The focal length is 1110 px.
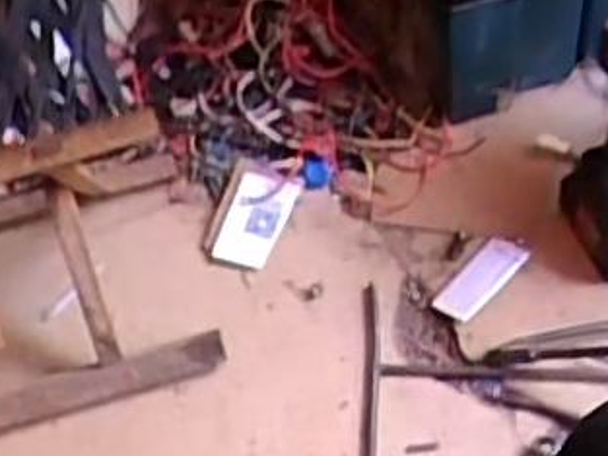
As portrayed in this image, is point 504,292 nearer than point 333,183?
Yes

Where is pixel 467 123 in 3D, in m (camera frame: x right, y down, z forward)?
(0.176, -0.113, 1.195)

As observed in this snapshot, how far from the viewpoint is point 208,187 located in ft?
3.877

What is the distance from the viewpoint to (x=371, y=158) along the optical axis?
3.851ft

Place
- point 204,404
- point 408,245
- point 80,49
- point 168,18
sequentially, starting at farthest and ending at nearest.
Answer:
point 168,18 > point 408,245 > point 204,404 > point 80,49

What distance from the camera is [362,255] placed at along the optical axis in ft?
3.619

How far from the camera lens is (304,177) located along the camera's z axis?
1167 mm

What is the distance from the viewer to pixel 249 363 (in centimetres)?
99.7

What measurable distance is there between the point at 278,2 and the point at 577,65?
13.54 inches

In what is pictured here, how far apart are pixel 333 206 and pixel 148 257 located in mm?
195

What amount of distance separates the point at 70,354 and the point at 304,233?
0.844 ft

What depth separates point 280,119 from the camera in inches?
47.49

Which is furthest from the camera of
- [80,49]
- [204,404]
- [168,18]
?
[168,18]

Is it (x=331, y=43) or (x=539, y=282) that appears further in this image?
(x=331, y=43)

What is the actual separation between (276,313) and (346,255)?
101 millimetres

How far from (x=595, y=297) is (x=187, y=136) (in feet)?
1.524

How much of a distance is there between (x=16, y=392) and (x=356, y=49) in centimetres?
52.4

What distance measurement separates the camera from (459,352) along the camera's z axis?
101.5 centimetres

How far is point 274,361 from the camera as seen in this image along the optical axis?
1001mm

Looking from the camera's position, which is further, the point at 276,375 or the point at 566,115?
the point at 566,115

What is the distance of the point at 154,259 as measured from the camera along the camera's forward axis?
1110mm

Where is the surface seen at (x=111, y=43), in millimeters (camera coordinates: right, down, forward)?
(-219, -210, 1285)

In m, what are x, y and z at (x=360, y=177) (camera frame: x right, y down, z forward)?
(0.059, -0.053, 1.163)
